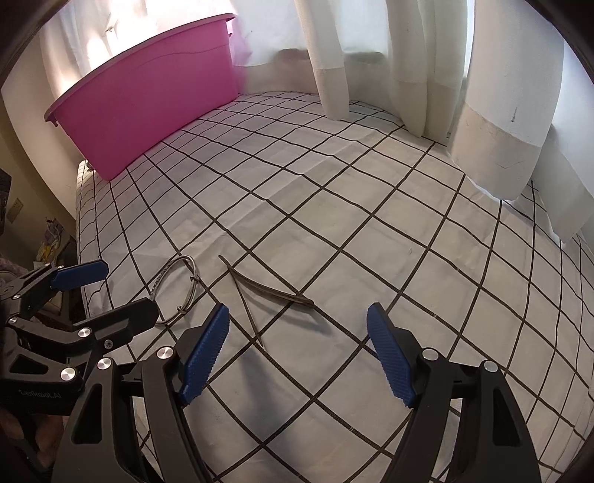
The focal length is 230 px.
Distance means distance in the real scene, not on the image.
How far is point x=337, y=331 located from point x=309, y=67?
40.6 cm
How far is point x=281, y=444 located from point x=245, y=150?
26.8 cm
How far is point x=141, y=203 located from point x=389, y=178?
26.6 cm
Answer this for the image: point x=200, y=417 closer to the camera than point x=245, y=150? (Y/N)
Y
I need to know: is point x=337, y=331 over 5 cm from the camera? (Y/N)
Y
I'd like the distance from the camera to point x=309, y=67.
29.6 cm
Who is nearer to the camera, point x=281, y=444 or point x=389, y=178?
Point x=281, y=444
